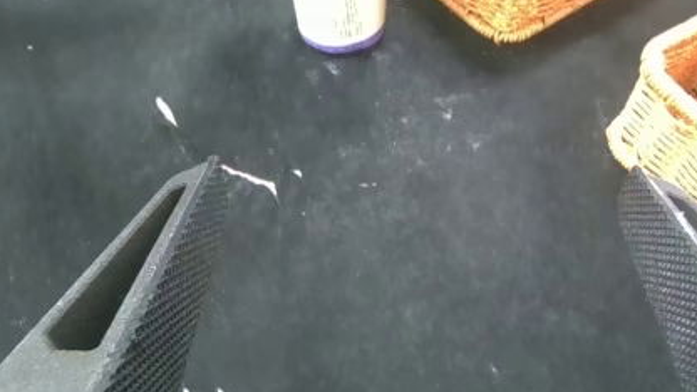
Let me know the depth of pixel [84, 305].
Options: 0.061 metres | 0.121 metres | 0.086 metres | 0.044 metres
0.086 metres
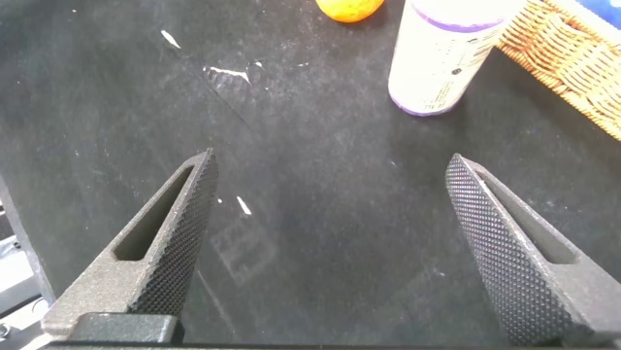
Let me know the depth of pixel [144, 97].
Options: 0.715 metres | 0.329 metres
0.329 metres
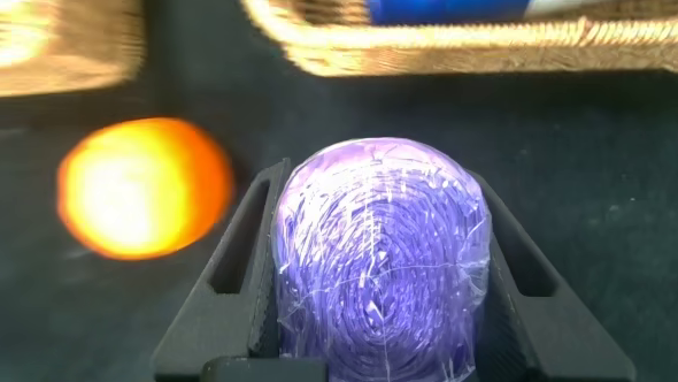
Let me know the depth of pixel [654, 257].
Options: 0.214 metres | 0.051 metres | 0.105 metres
0.214 metres
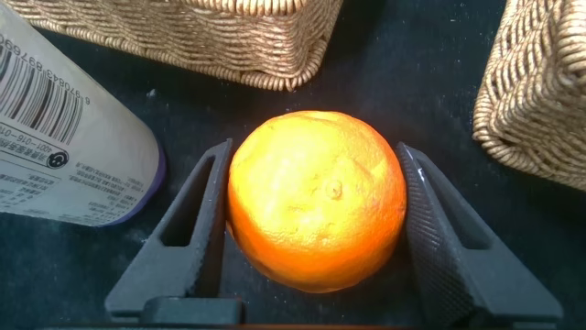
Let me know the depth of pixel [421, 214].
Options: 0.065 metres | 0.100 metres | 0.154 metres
0.100 metres
